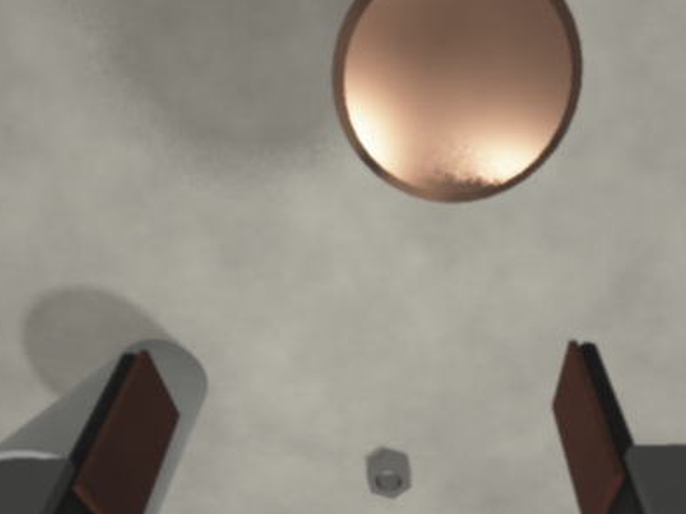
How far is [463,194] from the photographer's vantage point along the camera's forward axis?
142 millimetres

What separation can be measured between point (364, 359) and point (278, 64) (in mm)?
168

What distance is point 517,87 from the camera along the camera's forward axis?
129mm

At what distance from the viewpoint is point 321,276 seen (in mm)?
293

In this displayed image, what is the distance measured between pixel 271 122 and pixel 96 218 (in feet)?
0.368

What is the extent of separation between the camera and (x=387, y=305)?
29.4 centimetres

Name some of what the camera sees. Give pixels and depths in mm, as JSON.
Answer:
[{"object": "nut", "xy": [385, 480], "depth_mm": 336}, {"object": "can", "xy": [456, 71], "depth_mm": 130}]

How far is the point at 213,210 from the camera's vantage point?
287mm

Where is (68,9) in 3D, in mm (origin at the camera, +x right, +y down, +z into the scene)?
(-126, -115, 258)

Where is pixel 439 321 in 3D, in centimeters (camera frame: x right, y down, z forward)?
(5.6, 3.7, 29.3)

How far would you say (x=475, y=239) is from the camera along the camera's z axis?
0.272 meters

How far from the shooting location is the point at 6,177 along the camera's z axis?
0.971ft

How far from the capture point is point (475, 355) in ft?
0.980

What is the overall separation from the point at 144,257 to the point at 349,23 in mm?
212
